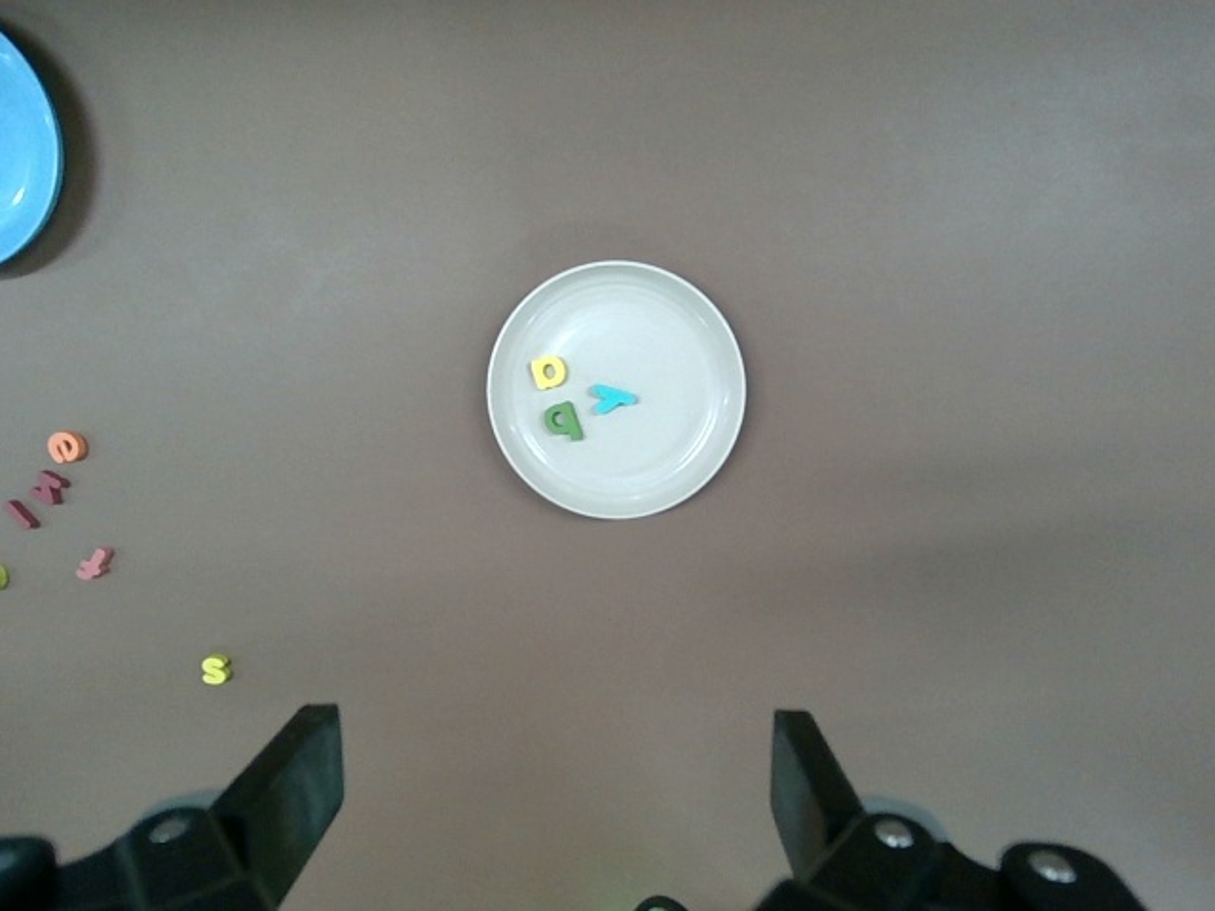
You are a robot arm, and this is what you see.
Determine the physical width of the plate @ <617, 378>. [centimetres]

19.7 centimeters

Tell me the distance between the camera and the plate @ <617, 378>. [centimetres]

58.3 centimeters

